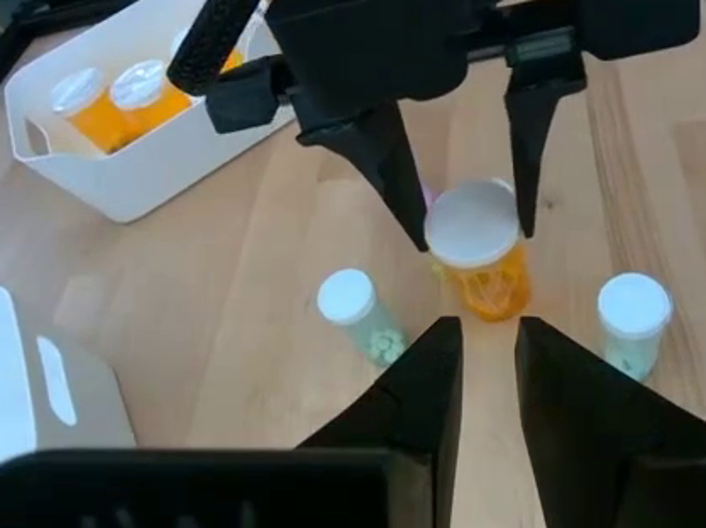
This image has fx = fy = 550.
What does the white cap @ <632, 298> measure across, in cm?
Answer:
2.7 cm.
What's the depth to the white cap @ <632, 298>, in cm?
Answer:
21.5 cm.
